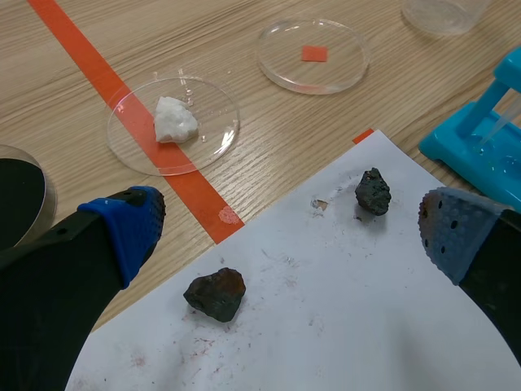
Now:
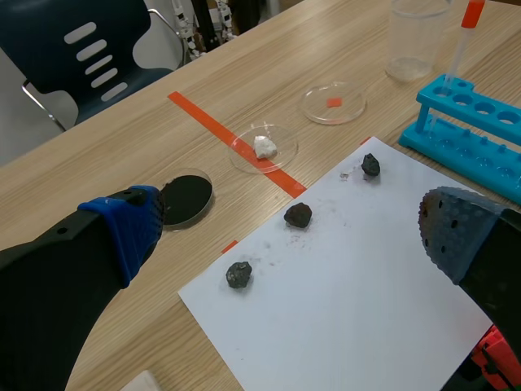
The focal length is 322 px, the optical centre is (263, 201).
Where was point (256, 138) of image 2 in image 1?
[162, 100]
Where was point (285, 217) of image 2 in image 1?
[186, 296]
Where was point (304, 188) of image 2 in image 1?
[240, 222]
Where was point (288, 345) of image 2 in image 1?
out of view
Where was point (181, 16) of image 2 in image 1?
out of view
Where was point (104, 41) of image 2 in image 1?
out of view
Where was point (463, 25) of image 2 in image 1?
out of view
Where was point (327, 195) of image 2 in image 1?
[283, 244]
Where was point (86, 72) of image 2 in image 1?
out of view
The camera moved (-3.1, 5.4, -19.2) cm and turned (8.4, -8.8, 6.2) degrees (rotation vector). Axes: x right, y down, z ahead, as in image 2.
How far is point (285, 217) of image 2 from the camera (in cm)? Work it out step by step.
Match in image 1: (186, 296)
Lens distortion: small
Without the rotation = (186, 296) rotated by (-8.4, 8.8, -6.2) degrees = (247, 353)
Shift in y = 353 - 217 = 136 px
Pixels from centre = 353 - 201 = 152 px
Depth = (focal length · move down - pixels from centre · move ahead) / shift = (322 · 5.4 - 152 · (-19.2)) / 136 = (1738.8 - (-2918.4)) / 136 = 4657.2 / 136 = 34.2 cm
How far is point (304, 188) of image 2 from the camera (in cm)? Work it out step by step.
Match in image 1: (240, 222)
Lens distortion: small
Without the rotation = (240, 222) rotated by (-8.4, 8.8, -6.2) degrees = (295, 270)
Shift in y = 270 - 188 = 82 px
Pixels from centre = 270 - 201 = 69 px
Depth = (focal length · move down - pixels from centre · move ahead) / shift = (322 · 5.4 - 69 · (-19.2)) / 82 = (1738.8 - (-1324.8)) / 82 = 3063.6 / 82 = 37.4 cm
